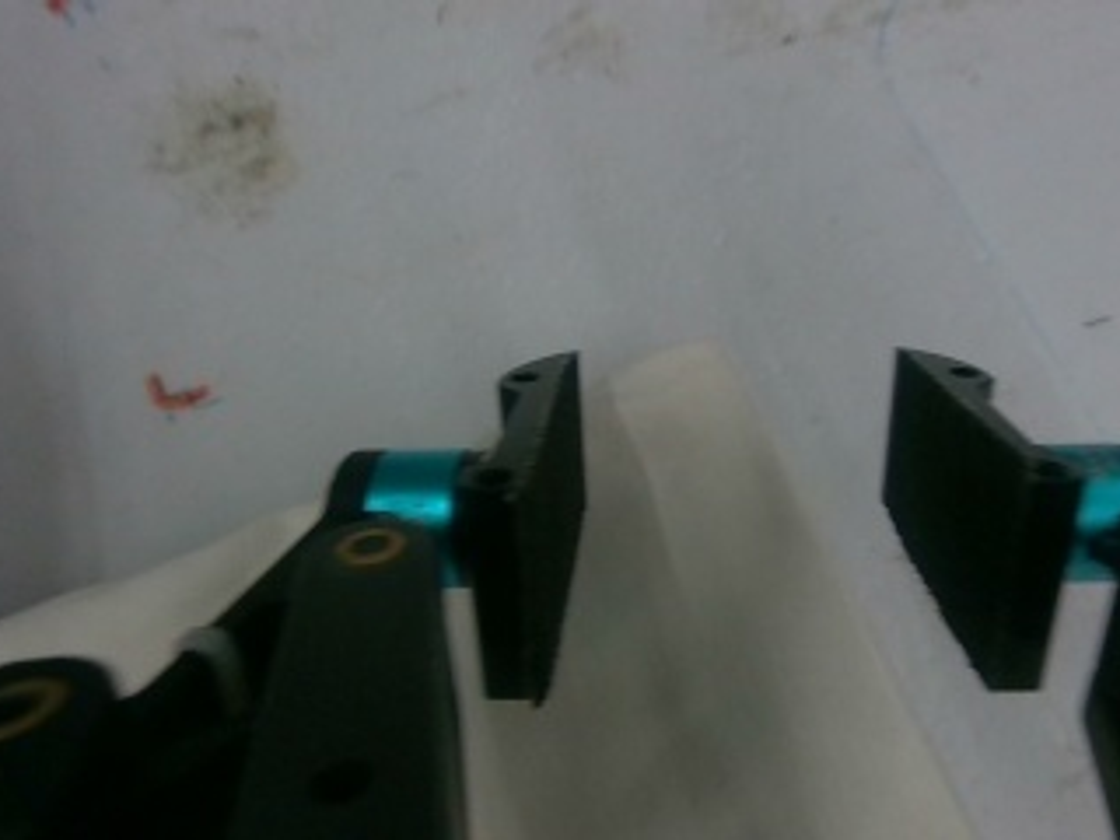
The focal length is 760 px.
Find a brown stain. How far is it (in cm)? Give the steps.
Position in the image: (229, 131)
Edges: (187, 192), (270, 93)
Size in the image = sqrt((270 - 187)**2 + (192 - 93)**2) = 129 px
Actual size ~ 2.6 cm
Depth = focal length * actual size / size in the image = 760 * 2.6 / 129 = 15.3 cm
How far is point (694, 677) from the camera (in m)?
0.113
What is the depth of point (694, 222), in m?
0.149
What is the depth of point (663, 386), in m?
0.139
